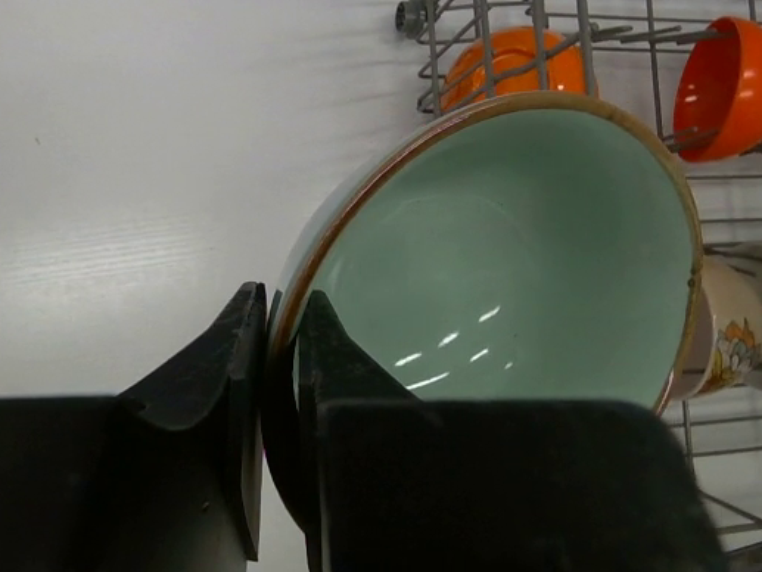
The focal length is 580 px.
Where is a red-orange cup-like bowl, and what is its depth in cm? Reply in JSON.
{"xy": [728, 87], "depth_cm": 43.9}
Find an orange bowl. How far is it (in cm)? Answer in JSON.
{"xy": [512, 44], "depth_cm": 39.9}
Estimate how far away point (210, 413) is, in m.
0.067
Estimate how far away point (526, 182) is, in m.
0.153
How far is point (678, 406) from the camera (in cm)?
50.5
